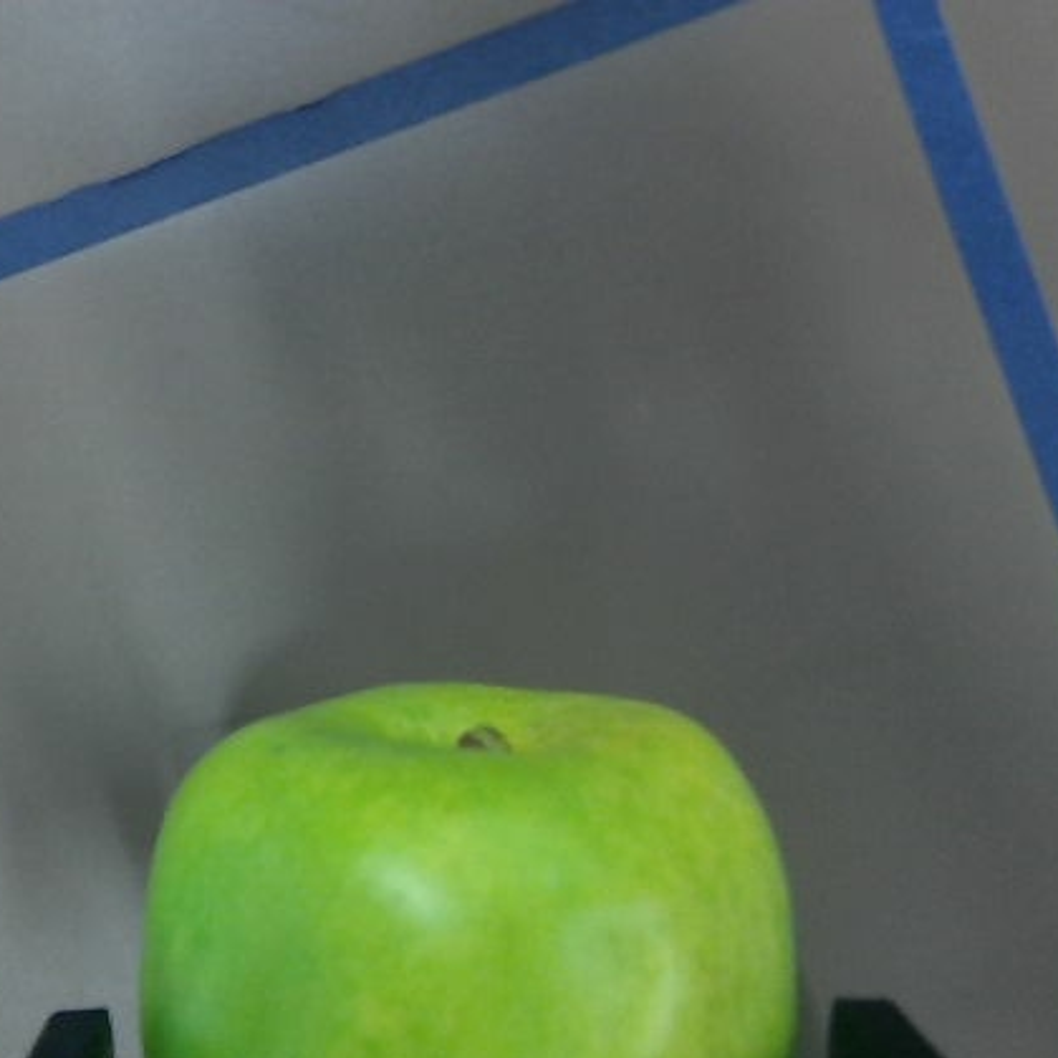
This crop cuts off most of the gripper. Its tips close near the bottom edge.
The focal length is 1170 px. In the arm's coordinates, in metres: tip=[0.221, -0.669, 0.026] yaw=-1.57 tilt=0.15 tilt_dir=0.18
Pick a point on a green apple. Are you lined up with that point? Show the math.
Green apple: pixel (470, 965)
Spot straight below the gripper: (463, 1030)
Gap right in the picture ≈ 0.000 m
Gap up in the picture ≈ 0.022 m
Picture right, in the arm's axes = (cos(yaw), sin(yaw)) = (cos(-1.57), sin(-1.57)) = (0.001, -1.000)
Picture up, in the arm's axes = (-sin(yaw), cos(yaw)) = (1.000, 0.001)
Move = gap right × picture right + gap up × picture up = 0.000 × (0.001, -1.000) + 0.022 × (1.000, 0.001) = (0.022, 0.000) m
Target = tip + move = (0.221, -0.669) + (0.022, 0.000) = (0.243, -0.669) m
Distance to move = √(0.022² + 0.000²) = 0.022 m
Lined up (within 0.02 m)? 0.022 ≥ 0.02, so no
